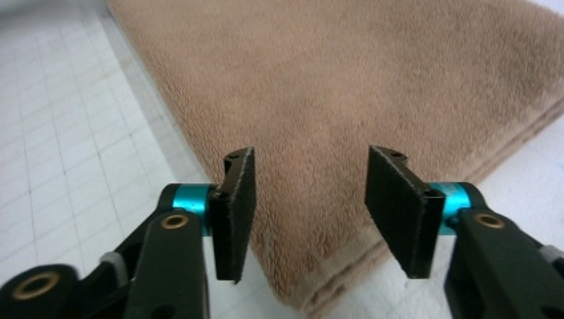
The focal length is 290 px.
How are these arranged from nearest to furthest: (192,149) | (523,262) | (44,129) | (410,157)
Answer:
(523,262), (410,157), (192,149), (44,129)

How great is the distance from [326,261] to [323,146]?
0.070 metres

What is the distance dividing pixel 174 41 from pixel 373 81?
0.159 meters

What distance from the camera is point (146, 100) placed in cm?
21.5

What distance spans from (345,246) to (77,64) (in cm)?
27.8

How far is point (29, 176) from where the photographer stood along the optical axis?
0.194 m

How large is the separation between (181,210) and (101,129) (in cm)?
17.1

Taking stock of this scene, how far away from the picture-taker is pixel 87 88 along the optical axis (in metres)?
0.235

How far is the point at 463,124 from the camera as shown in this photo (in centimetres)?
15.6

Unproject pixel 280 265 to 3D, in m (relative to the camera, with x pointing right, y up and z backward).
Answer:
(-0.001, -0.041, -0.112)

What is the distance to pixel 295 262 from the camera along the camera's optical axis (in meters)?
0.111

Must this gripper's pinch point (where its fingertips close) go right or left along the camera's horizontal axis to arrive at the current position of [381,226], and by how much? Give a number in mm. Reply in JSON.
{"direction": "right", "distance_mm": 24}

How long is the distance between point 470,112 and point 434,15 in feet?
0.300

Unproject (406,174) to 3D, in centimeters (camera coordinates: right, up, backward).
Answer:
(3.6, -0.4, -8.2)

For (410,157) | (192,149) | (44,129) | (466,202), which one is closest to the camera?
(466,202)

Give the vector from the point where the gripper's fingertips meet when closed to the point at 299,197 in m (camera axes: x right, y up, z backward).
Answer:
(0.000, -0.012, -0.026)

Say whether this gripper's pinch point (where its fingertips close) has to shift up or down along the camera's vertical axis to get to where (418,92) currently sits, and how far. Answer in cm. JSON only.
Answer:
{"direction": "up", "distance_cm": 4.7}

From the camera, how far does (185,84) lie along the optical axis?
0.205m

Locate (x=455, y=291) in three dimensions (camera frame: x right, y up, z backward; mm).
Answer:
(42, -32, -69)

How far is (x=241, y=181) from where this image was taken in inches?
3.34

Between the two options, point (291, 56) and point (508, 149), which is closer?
point (508, 149)

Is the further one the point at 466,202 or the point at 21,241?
the point at 21,241

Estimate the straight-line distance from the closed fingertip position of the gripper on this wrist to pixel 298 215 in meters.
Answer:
0.026

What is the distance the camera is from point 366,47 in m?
0.204

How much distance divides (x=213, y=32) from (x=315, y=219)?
0.183 m

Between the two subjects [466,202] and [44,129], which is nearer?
[466,202]

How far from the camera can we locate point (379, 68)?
0.623ft
